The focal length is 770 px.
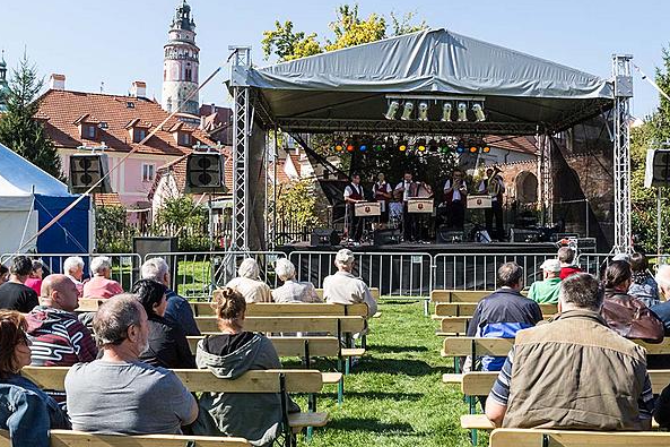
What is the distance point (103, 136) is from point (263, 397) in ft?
148

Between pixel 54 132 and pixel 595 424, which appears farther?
pixel 54 132

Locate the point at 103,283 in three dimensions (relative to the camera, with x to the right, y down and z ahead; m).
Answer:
(-1.95, 0.50, 6.75)

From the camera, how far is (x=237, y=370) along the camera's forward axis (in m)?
3.97

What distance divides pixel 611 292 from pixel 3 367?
11.7ft

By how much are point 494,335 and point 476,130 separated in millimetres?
12966

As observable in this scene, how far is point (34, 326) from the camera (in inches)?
170

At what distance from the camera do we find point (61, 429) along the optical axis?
302 centimetres

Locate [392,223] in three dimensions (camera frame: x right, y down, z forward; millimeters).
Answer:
(1231, -2, 16330)

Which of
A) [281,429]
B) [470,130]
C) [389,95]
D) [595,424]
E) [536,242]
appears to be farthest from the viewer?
[470,130]

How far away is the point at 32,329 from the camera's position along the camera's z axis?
4.32m

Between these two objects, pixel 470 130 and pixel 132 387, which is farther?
pixel 470 130

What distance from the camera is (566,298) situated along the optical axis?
2.99 metres

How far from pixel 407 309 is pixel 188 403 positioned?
8297mm

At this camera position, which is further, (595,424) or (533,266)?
(533,266)

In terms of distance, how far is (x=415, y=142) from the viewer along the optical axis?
18116 millimetres

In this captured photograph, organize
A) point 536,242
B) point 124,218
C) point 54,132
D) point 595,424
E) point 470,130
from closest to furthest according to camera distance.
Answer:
point 595,424 → point 536,242 → point 470,130 → point 124,218 → point 54,132

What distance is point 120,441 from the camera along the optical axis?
2.82 m

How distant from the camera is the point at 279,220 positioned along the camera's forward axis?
22709mm

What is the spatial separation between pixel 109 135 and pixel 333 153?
31764 millimetres

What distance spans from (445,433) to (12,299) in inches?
121

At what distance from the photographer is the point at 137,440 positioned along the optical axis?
281 cm

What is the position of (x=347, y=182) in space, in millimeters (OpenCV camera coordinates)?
(285, -912, 17203)
